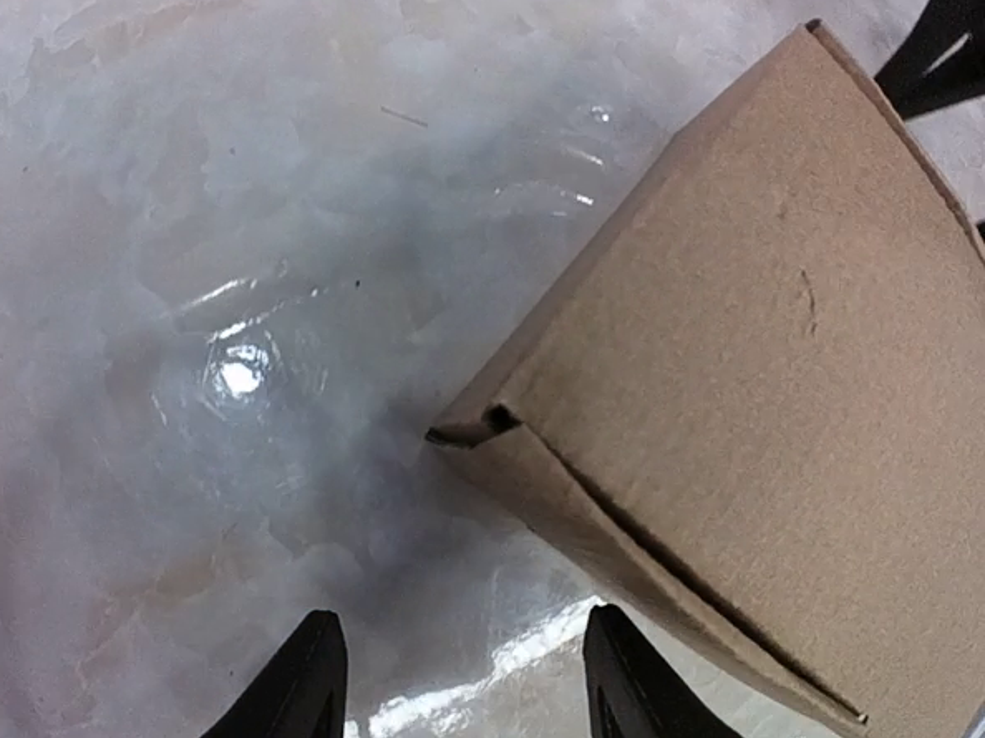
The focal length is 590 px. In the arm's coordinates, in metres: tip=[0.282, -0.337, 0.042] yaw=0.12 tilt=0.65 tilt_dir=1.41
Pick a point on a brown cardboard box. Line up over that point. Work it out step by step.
Brown cardboard box: pixel (732, 413)
Where the gripper would land: (431, 589)
Error right in the image ≈ 0.036 m
Error up in the image ≈ 0.036 m
Image right, in the arm's axes = (cos(yaw), sin(yaw)) = (cos(0.12), sin(0.12)) = (0.993, 0.120)
Image up, in the arm's axes = (-sin(yaw), cos(yaw)) = (-0.120, 0.993)
Move = error right × image right + error up × image up = 0.036 × (0.993, 0.120) + 0.036 × (-0.120, 0.993) = (0.031, 0.040) m
New position = tip + move = (0.282, -0.337) + (0.031, 0.040) = (0.313, -0.297) m
Length of the move = √(0.031² + 0.040²) = 0.051 m
Lined up before the move (within 0.02 m)? 0.051 ≥ 0.02, so no
